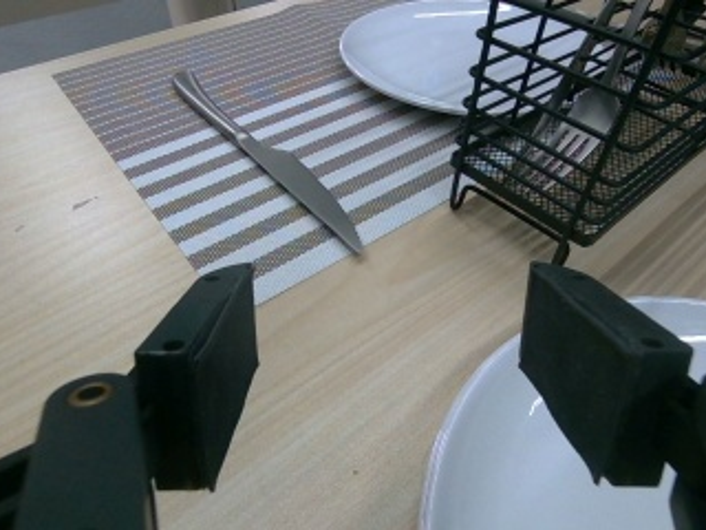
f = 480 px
Farther one, the spot at (546,325) or the spot at (179,58)? Answer in JSON. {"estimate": "spot at (179,58)"}
camera to the spot at (422,484) longer than camera to the spot at (462,352)? Answer in JSON. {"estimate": false}
Let me know whether the spot at (523,473) is farther from the camera than 6.5 cm. Answer in JSON. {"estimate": true}
